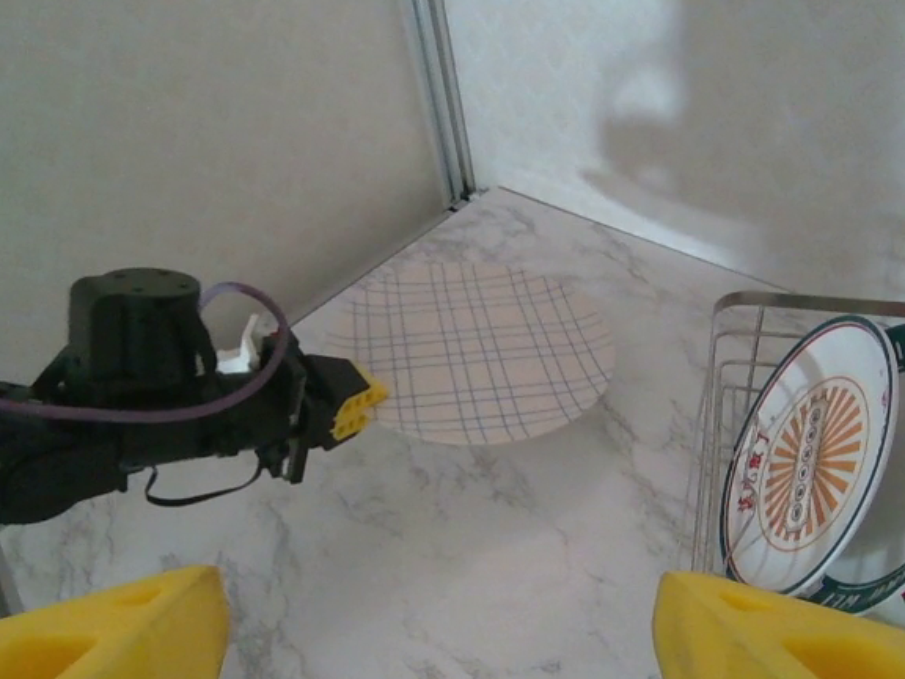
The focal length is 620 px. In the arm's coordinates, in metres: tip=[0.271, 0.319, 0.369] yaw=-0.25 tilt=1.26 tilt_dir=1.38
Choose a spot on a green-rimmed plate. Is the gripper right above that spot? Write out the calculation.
Green-rimmed plate: pixel (896, 585)
Where the gripper would land: below the picture
Error right in the picture: about 0.180 m
Error up in the picture: about 0.103 m
Picture right, in the arm's axes = (cos(yaw), sin(yaw)) = (cos(-0.25), sin(-0.25)) = (0.969, -0.247)
Picture up, in the arm's axes = (-sin(yaw), cos(yaw)) = (0.247, 0.969)
Move = error right * picture right + error up * picture up = 0.180 * (0.969, -0.247) + 0.103 * (0.247, 0.969) = (0.200, 0.055) m
New position = tip + move = (0.271, 0.319) + (0.200, 0.055) = (0.471, 0.374) m
Distance to move = sqrt(0.200^2 + 0.055^2) = 0.207 m
Lined up (within 0.02 m)? 0.207 >= 0.02, so no
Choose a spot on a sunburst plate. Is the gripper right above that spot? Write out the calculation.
Sunburst plate: pixel (806, 459)
Where the gripper would land: below the picture
Error right in the picture: about 0.180 m
Error up in the picture: about 0.195 m
Picture right, in the arm's axes = (cos(yaw), sin(yaw)) = (cos(-0.25), sin(-0.25)) = (0.969, -0.247)
Picture up, in the arm's axes = (-sin(yaw), cos(yaw)) = (0.247, 0.969)
Move = error right * picture right + error up * picture up = 0.180 * (0.969, -0.247) + 0.195 * (0.247, 0.969) = (0.223, 0.144) m
New position = tip + move = (0.271, 0.319) + (0.223, 0.144) = (0.494, 0.463) m
Distance to move = sqrt(0.223^2 + 0.144^2) = 0.265 m
Lined up (within 0.02 m)? 0.265 >= 0.02, so no
